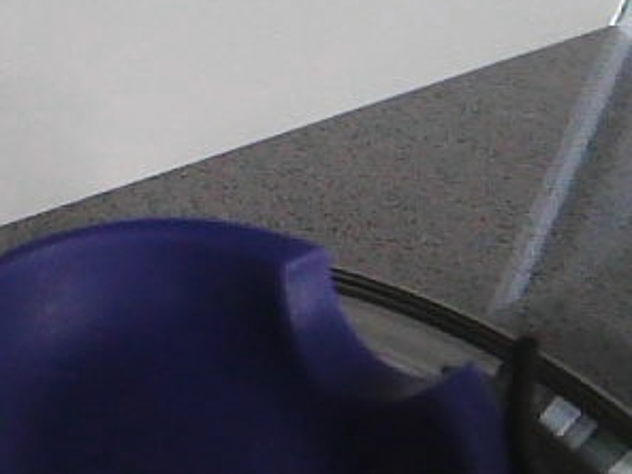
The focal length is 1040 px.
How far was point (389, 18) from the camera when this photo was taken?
1.863 feet

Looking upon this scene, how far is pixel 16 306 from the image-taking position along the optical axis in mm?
104

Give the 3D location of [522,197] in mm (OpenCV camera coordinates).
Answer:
(102, -21, 542)

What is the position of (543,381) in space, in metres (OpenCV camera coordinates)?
(0.044, 0.028, 0.218)

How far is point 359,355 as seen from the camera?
0.11m

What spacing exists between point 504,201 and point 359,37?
11.5 centimetres

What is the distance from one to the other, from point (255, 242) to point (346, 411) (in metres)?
0.02

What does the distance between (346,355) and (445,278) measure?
378 mm

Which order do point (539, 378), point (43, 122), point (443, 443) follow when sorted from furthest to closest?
point (43, 122)
point (539, 378)
point (443, 443)

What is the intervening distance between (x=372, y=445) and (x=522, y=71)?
578 mm

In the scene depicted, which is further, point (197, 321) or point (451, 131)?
point (451, 131)

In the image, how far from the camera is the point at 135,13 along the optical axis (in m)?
0.44

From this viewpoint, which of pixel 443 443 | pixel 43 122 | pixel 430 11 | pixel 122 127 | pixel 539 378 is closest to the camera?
pixel 443 443

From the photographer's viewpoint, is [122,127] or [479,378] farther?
[122,127]

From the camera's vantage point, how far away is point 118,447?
10.1 cm

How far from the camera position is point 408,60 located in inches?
23.82

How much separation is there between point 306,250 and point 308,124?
1.481 feet

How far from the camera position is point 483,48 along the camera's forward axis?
65.0 centimetres

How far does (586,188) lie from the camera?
21.94 inches

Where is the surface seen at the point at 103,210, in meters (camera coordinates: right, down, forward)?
(-0.095, -0.011, 0.465)

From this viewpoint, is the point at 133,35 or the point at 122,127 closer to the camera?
the point at 133,35

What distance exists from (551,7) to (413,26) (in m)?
0.13

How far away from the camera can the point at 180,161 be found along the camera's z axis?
20.49 inches
